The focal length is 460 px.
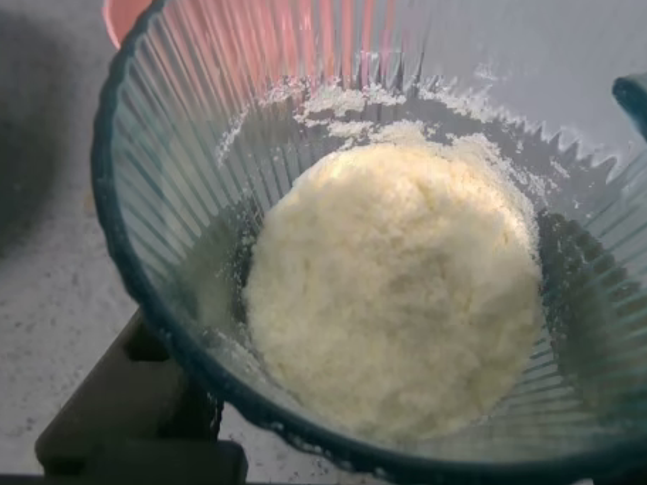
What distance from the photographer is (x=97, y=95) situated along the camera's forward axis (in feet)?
1.084

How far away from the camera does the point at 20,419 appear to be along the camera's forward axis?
0.244 m

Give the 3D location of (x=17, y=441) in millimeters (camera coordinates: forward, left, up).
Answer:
(240, 154, -101)

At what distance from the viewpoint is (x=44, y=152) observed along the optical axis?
307mm

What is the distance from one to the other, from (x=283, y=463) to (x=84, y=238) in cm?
17.7

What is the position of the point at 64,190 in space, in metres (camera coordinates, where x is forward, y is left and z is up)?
(0.298, 0.162, 0.032)

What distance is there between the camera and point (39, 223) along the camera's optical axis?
0.288 m

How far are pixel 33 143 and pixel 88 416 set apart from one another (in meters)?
0.295

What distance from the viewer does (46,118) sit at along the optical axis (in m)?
0.317

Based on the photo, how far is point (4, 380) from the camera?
0.822ft

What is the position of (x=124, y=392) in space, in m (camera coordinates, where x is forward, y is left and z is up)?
(0.076, 0.032, -0.024)

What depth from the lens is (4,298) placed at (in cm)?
26.7

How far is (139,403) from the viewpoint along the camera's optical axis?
7.5 cm

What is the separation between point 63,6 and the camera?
357 mm

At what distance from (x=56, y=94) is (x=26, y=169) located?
61 millimetres

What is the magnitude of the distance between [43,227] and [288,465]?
201 mm
